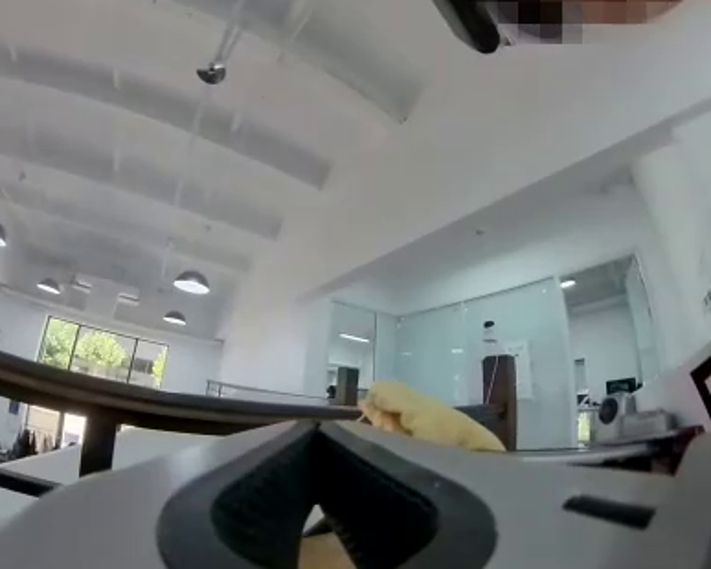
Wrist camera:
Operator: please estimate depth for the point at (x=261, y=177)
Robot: 3.437 m
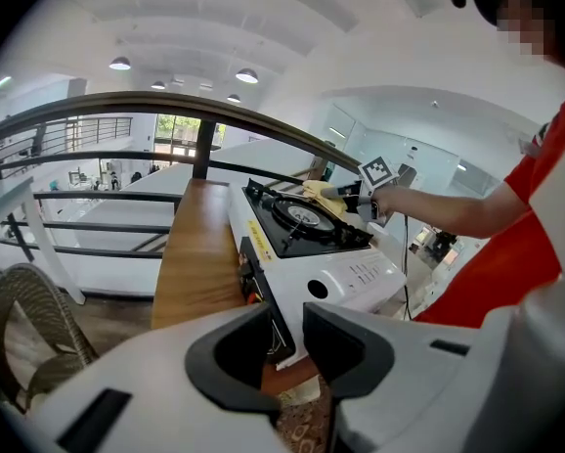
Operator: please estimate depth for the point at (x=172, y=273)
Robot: 0.176 m
